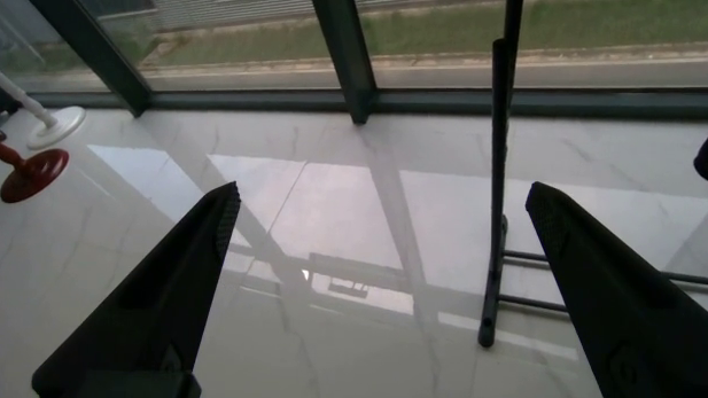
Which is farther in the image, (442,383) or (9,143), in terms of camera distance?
(9,143)

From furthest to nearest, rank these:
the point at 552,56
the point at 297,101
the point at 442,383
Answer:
the point at 297,101 → the point at 552,56 → the point at 442,383

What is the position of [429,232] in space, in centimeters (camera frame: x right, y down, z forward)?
(25.1, 11.1, 124.9)

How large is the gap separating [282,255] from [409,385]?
23.83 inches

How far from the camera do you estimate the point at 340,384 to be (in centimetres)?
102.1

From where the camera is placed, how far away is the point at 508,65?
538mm

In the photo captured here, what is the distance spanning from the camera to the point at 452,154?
1.43 m

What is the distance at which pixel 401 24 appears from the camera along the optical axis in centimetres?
143.4

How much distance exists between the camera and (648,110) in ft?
4.19

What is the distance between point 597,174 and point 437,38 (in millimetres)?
737

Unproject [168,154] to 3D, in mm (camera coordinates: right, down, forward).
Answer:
(-934, -224, 1877)

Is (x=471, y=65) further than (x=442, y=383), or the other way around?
(x=471, y=65)

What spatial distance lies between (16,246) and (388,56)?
6.276ft

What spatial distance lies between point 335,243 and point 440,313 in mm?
426

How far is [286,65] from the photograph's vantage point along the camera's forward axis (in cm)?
175.4

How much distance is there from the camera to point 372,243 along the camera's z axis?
1275 millimetres

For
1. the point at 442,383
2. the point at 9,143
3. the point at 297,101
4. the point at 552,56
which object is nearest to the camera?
the point at 442,383

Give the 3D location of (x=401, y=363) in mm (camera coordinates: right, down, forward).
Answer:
(129, 449, 1020)

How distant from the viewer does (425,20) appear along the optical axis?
1.38 metres

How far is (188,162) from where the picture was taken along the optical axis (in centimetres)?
179.4

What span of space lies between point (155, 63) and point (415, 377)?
204.5 centimetres

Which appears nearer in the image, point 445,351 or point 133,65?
point 445,351

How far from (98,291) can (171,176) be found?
0.59m
